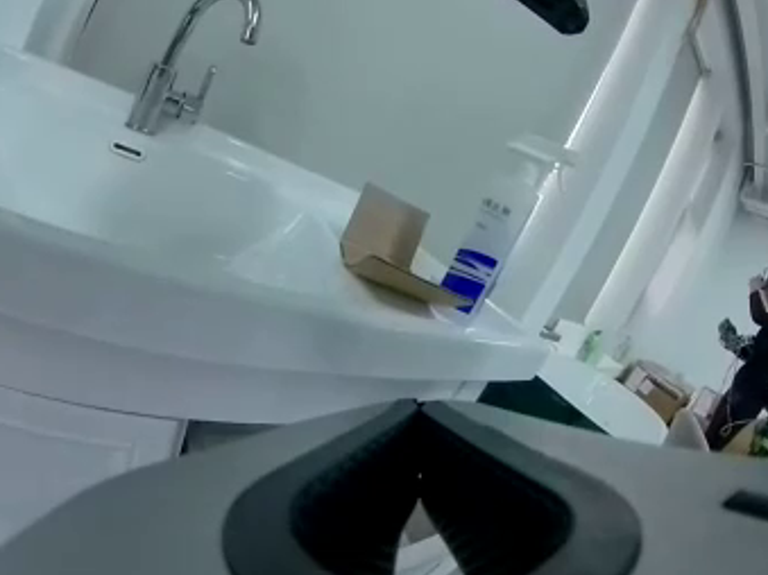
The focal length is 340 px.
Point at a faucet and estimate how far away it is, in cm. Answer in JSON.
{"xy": [157, 100], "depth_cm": 43.2}
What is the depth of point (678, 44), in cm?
133.1
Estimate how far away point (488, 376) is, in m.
0.353
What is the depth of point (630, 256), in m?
2.081
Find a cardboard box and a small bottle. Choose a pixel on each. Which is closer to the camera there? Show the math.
Cardboard box: at (384, 229), depth ≈ 52.4 cm
Small bottle: at (515, 191), depth ≈ 39.5 cm
Depths: 39.5 < 52.4
Closer: small bottle
